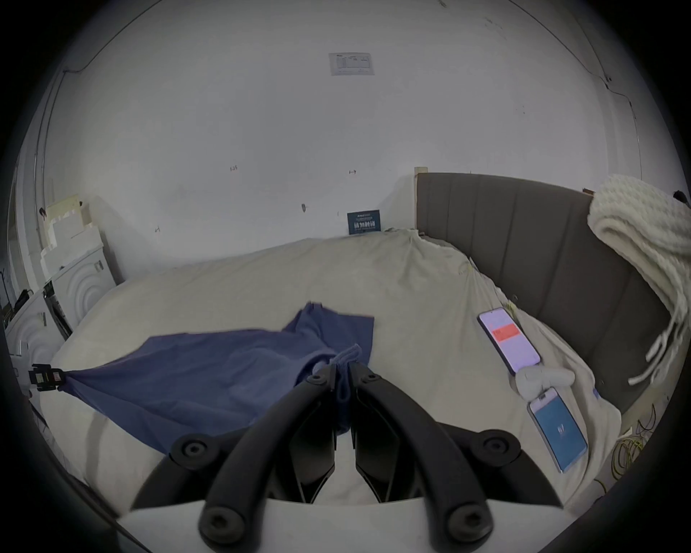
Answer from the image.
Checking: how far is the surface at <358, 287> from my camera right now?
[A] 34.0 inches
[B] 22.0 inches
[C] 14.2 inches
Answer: B
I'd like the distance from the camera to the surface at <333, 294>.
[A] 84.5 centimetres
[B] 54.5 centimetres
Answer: B
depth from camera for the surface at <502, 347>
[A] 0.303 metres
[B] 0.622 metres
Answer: A
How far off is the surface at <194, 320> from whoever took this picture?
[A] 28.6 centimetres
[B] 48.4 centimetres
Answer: B
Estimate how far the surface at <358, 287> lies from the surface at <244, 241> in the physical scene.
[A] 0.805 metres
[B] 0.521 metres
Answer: A
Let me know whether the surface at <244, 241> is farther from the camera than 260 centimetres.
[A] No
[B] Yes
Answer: A
